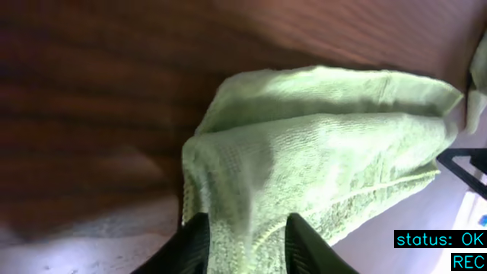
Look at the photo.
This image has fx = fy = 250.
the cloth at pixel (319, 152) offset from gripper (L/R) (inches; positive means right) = 1.6
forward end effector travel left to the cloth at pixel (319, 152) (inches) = 1.8
